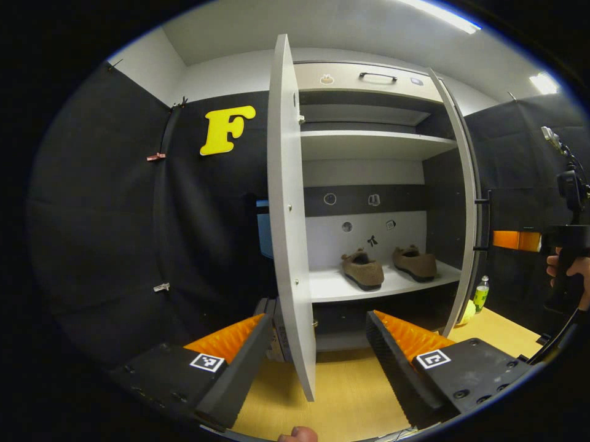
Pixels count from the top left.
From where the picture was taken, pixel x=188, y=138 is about 88.2 centimetres away.
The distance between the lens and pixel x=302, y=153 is 61.4 centimetres.
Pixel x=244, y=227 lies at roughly 93.5 centimetres from the camera.
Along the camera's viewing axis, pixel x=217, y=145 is 90.6 centimetres out.
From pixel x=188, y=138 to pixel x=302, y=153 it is 72.8 centimetres.
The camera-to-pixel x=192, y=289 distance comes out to 88.8 centimetres.
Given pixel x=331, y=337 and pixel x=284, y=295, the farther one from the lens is pixel x=331, y=337.
